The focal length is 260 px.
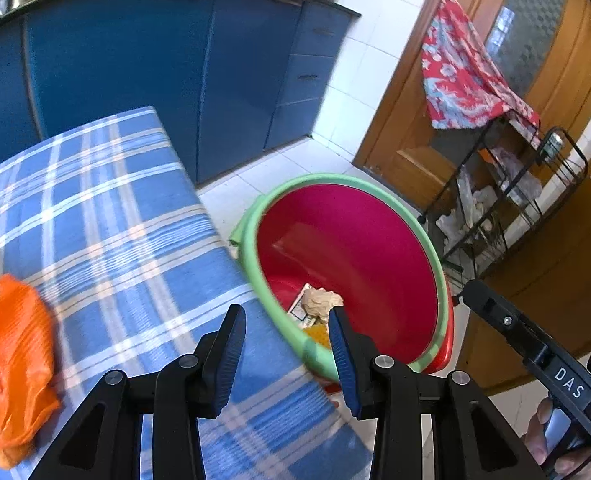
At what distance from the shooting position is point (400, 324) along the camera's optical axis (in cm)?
33.0

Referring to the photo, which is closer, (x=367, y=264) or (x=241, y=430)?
(x=241, y=430)

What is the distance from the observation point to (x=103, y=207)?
0.180 meters

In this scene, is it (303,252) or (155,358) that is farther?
(303,252)

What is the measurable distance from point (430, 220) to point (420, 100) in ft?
1.819

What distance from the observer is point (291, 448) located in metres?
0.116

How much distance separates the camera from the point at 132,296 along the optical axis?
0.147 metres

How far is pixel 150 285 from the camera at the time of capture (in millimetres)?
156

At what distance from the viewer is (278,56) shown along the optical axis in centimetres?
76.3

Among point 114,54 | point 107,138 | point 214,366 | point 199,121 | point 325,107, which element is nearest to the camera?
point 214,366

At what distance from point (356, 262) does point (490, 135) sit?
0.972m

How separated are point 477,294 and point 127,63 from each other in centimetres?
70.1

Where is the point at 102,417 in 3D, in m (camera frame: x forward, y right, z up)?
(0.045, -0.056, -0.052)

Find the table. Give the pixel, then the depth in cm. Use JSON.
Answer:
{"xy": [127, 219], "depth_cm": 18.1}

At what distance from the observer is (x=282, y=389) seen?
0.139 m

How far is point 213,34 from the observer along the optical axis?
507 mm

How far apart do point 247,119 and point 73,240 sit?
0.874 meters

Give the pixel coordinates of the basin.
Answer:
[278, 294]

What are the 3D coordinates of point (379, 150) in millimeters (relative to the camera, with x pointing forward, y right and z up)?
(1222, 428, 458)
